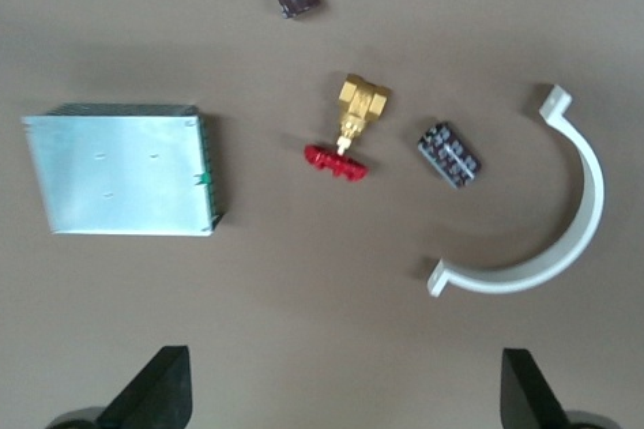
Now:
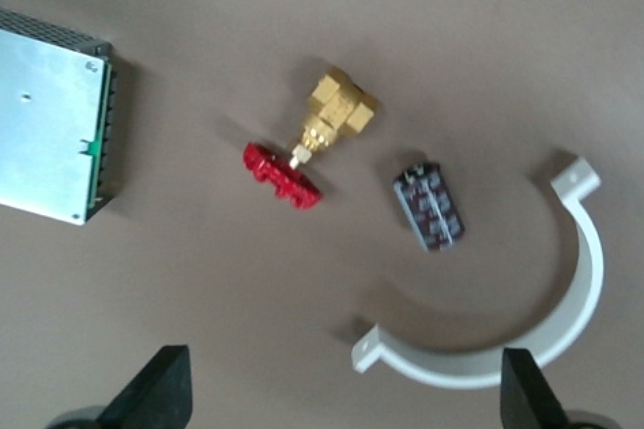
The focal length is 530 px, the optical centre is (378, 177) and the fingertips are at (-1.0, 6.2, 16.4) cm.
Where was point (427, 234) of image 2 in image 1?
[452, 175]
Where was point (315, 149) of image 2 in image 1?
[352, 136]
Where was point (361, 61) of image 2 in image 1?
[368, 64]
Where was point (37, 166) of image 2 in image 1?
[171, 202]
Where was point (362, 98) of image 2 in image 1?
[376, 90]
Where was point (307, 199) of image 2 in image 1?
[357, 174]
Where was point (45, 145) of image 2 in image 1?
[173, 185]
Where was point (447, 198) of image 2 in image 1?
[459, 144]
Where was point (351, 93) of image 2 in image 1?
[367, 89]
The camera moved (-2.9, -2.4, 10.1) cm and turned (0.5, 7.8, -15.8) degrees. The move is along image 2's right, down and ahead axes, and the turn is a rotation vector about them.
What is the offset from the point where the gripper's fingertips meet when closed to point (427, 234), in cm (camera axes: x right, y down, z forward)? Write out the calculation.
Same point in image 1: (452, 175)
Lens distortion: small
Corrected for the turn = (452, 175) rotated by (-0.5, -7.8, 15.8) degrees = (377, 190)
Disparity in x = 377 - 427 = -50 px
Pixels from centre = 377 - 378 = -1 px
Depth = (focal length · move right - pixels from centre · move ahead) / disparity = (530 · (-2.9) - (-1) · 10.1) / (-50) = (-1537 - (-10.1)) / (-50) = -1526.9 / (-50) = 30.5 cm
Right of the camera = (x - centre x) · depth / focal length = (427 - 378) · 30.5 / 530 = 2.8 cm
Down from the camera = (y - centre y) · depth / focal length = (234 - 177) · 30.5 / 530 = 3.3 cm
From the fingertips = (right, down, depth) - fingertips = (2.8, 3.3, 30.5) - (-1.0, 6.2, 16.4) = (3.8, -2.9, 14.1) cm
Would closing now pinch that exact spot? no
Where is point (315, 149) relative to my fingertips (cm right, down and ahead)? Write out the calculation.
Same point in image 1: (352, 136)
Lens distortion: small
Corrected for the turn = (352, 136) rotated by (-0.5, -7.8, 15.8) degrees = (291, 124)
Disparity in y = 124 - 149 = -25 px
Pixels from centre = 124 - 177 = -53 px
Depth = (focal length · move down - pixels from centre · move ahead) / disparity = (530 · (-2.4) - (-53) · 10.1) / (-25) = (-1272 - (-535.3)) / (-25) = -736.7 / (-25) = 29.5 cm
Right of the camera = (x - centre x) · depth / focal length = (315 - 378) · 29.5 / 530 = -3.5 cm
Down from the camera = (y - centre y) · depth / focal length = (149 - 177) · 29.5 / 530 = -1.6 cm
From the fingertips = (right, down, depth) - fingertips = (-3.5, -1.6, 29.5) - (-1.0, 6.2, 16.4) = (-2.5, -7.8, 13.1) cm
Would closing now pinch that exact spot? no
